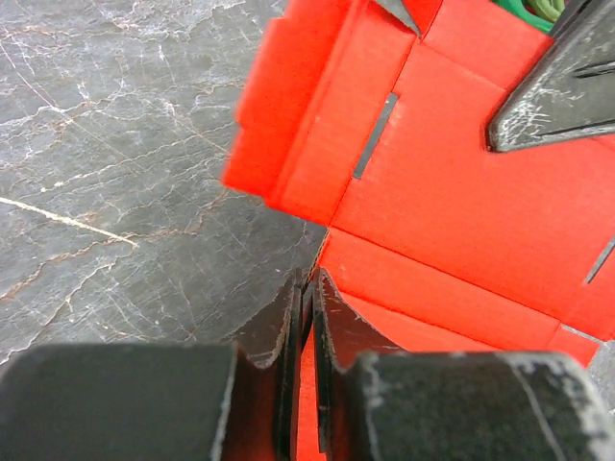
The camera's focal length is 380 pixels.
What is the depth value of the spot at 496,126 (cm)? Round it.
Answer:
14cm
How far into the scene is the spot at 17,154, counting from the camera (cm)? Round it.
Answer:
19cm
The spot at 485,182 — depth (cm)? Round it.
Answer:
15cm
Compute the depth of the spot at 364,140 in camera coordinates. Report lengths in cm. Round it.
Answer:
14cm
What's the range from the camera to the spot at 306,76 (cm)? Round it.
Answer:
13cm
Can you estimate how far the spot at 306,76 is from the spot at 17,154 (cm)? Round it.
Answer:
16cm
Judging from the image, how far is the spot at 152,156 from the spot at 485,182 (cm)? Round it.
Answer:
17cm
